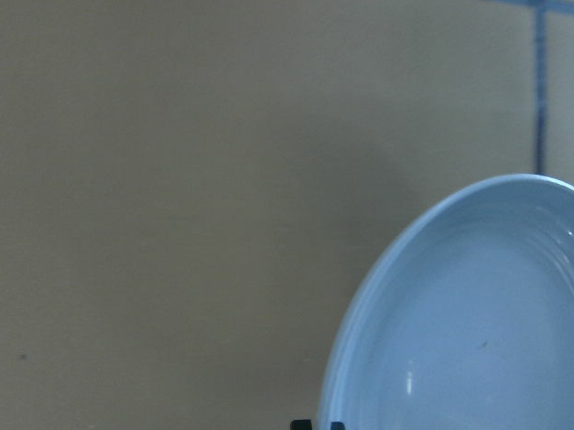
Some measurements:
**Along the viewing direction, how far away is the surface at (x=509, y=327)?**
8.2 in

**Estimate the true distance between the surface at (x=509, y=327) and the surface at (x=372, y=319).**
3.1 in

**i need the depth for the surface at (x=372, y=319)**
7.2 in

**What's the camera's distance to the surface at (x=481, y=81)?**
11.6 in

**I'd like to know the distance between the surface at (x=293, y=80) and the surface at (x=204, y=75).**
2.1 in

**How far away from the viewer does the surface at (x=313, y=42) sit?**
10.1 in

**Report the depth value at the surface at (x=204, y=75).**
9.3 in

